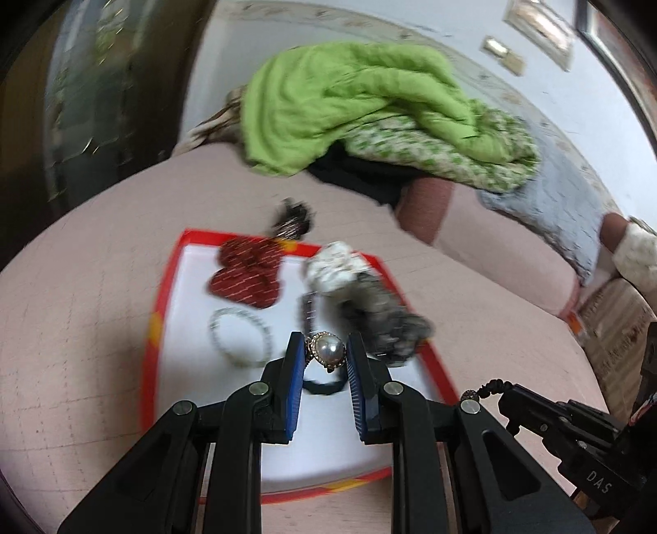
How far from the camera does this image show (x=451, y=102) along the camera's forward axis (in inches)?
18.99

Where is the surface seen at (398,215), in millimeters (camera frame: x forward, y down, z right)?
(631, -154, 188)

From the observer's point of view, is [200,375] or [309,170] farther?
[309,170]

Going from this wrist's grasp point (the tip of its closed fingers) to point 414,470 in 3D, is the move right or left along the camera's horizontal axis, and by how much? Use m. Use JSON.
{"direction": "right", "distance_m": 0.022}

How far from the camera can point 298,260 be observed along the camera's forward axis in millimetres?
319

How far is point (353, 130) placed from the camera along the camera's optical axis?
55.1 centimetres

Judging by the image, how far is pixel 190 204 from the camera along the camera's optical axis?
344 millimetres

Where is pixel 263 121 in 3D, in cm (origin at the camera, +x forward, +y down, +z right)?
(47.3, -34.0, -14.1)

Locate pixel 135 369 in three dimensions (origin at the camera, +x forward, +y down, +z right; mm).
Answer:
(148, 76, -153)

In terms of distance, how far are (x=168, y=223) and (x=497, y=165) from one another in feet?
2.422

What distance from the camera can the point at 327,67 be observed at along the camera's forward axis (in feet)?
1.538

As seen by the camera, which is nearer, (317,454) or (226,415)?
(226,415)

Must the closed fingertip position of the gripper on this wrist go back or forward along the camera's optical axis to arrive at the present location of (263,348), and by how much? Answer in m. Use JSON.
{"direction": "forward", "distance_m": 0.078}

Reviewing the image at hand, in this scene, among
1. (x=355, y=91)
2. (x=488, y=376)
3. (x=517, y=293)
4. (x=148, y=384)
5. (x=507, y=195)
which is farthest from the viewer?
(x=517, y=293)

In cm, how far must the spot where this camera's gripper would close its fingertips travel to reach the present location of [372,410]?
6.2

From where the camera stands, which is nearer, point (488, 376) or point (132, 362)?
point (132, 362)

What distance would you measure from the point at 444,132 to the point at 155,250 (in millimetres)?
652

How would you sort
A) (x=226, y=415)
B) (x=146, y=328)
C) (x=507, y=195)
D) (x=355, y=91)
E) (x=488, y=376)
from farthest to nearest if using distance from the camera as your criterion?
(x=507, y=195)
(x=355, y=91)
(x=488, y=376)
(x=146, y=328)
(x=226, y=415)

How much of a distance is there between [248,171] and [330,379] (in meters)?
0.444

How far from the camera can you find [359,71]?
0.471 metres

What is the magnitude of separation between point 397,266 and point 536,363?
376 millimetres

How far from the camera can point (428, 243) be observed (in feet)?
1.976

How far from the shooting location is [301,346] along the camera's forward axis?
0.111 m

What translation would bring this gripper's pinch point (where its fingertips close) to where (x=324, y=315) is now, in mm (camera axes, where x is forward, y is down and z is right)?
(133, 8, -2)

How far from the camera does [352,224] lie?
0.470m

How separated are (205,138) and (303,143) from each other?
0.996 ft

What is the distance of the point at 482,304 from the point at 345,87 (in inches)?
22.79
